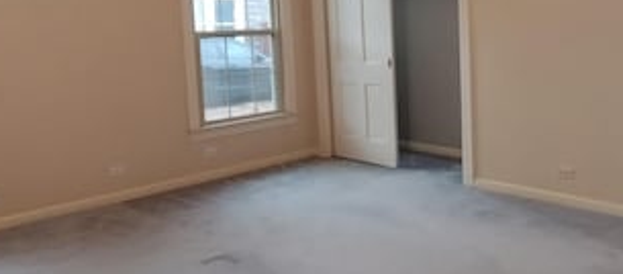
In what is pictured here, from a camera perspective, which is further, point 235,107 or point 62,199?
point 235,107

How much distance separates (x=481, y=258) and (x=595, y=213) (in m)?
1.04

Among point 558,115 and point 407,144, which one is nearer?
point 558,115

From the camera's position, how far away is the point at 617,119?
11.4 feet

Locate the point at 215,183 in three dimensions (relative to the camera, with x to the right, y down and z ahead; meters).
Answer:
(-0.73, 0.34, 4.75)

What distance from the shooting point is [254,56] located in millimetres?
5078

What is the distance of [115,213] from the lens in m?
4.10

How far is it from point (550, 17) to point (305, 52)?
2.25 metres

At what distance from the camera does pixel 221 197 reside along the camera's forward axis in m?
4.36

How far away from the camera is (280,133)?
5.29 meters

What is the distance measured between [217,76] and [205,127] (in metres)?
0.42

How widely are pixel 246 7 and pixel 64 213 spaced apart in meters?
2.06

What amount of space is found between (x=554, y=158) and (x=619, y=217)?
51cm

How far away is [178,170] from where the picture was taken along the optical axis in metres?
4.72

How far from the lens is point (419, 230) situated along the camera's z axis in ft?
11.5

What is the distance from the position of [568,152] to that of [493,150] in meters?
0.54

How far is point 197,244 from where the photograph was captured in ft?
11.3

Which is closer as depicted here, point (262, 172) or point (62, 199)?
point (62, 199)

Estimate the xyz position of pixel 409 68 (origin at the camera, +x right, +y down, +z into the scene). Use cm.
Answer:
(90, -63, 554)

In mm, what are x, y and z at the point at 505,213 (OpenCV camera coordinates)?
(1173, 456, 3716)

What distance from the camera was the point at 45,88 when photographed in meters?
3.99
